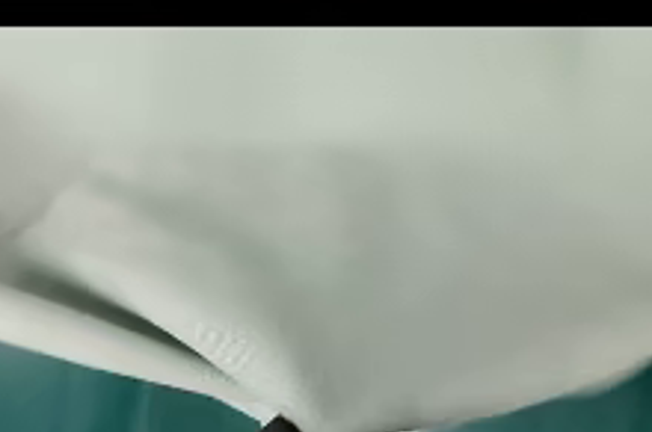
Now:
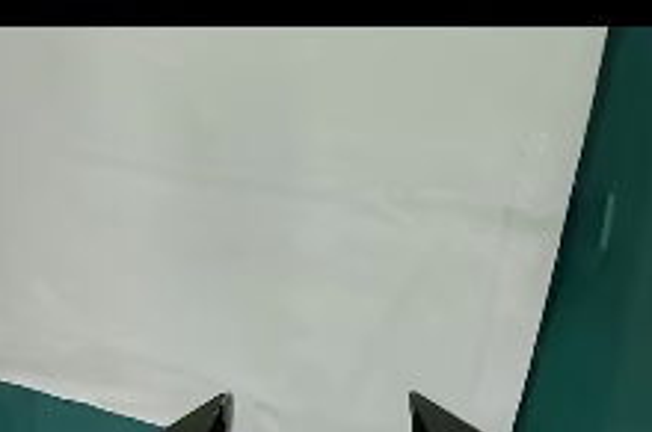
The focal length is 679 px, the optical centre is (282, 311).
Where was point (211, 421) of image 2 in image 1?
on the gripper
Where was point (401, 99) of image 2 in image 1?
out of view
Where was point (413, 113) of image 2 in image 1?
out of view
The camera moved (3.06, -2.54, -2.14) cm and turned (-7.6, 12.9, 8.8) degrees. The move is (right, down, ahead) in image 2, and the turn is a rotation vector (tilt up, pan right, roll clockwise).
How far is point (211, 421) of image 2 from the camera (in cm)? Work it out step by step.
Match in image 1: it moves with the camera, so can't triangulate
Depth by eye ≈ 14.7 cm
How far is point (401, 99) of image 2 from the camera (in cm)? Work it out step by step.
Match in image 1: out of view, so can't triangulate
Depth by eye ≈ 28.3 cm
